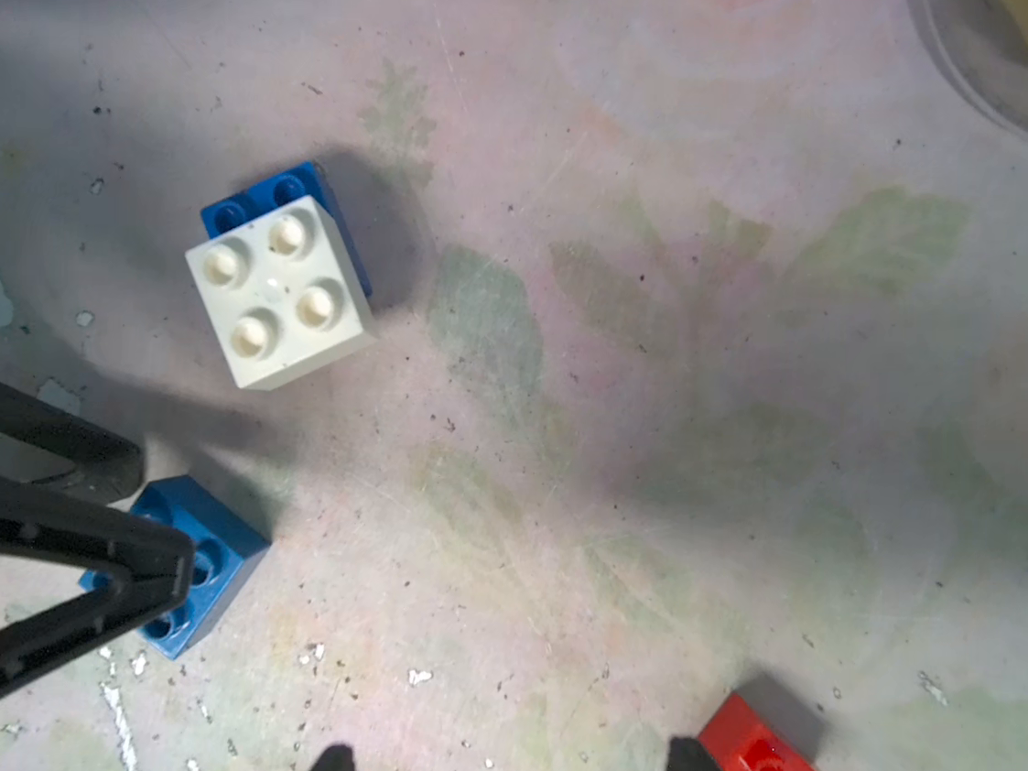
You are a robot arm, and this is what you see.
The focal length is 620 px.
**is the white square brick at (x=278, y=282) over 70 millimetres wide
Write 1 for yes and 0 for no.**
0

**How far is the blue lego brick at (x=174, y=503) located from the white square brick at (x=278, y=282), in mm?**
64

